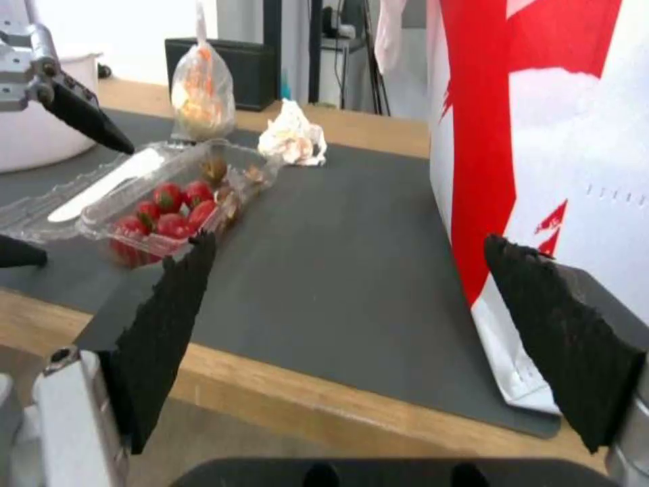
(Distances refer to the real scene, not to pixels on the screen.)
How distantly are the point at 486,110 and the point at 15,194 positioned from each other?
43.4 cm

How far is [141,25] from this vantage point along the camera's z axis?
0.866 meters

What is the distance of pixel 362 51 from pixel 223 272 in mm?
2367

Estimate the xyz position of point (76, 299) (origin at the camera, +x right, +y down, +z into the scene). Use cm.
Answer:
(-17.9, 3.0, 23.3)

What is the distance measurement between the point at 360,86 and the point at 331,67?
2.295 ft

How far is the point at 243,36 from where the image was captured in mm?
961

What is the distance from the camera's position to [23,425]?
69 mm

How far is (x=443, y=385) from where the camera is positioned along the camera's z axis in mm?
201

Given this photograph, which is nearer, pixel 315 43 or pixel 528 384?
pixel 528 384

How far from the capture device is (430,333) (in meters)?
0.234

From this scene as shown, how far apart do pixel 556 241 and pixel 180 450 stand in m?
1.022

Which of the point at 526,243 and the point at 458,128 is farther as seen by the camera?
the point at 458,128

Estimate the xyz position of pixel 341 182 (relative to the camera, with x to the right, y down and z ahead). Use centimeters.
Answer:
(2.0, -5.9, 43.1)

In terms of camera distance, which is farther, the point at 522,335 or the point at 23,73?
the point at 23,73

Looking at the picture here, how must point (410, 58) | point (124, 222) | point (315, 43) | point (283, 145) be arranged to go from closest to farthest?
point (124, 222), point (283, 145), point (315, 43), point (410, 58)

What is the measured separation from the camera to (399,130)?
659mm

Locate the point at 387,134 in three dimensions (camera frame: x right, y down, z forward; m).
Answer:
(0.117, -0.157, 0.633)

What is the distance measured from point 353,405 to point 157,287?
128 millimetres

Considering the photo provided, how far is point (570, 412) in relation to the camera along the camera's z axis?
8.6 cm

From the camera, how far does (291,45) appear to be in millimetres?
1296

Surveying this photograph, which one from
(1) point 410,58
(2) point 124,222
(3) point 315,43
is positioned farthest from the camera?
(1) point 410,58

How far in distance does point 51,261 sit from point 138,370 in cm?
25.1

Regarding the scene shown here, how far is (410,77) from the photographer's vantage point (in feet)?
9.050
